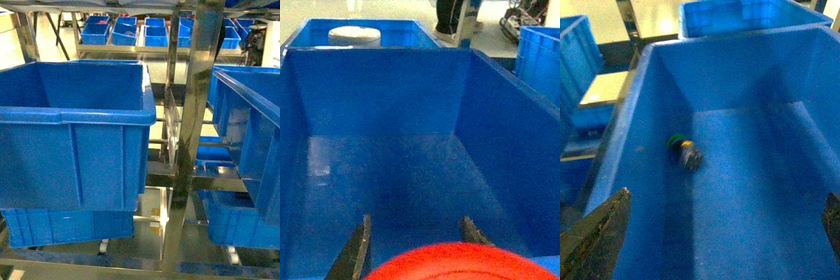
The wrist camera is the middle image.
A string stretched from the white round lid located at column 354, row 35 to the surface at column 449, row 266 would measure 904 mm.
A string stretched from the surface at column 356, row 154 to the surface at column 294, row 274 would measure 267 mm.
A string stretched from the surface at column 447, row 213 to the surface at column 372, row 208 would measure 113 mm.
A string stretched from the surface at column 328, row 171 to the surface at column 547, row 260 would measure 416 mm.
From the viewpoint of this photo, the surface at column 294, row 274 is 377 mm away.
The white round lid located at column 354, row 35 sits 900 mm from the camera.
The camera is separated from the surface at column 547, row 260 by 211 mm.
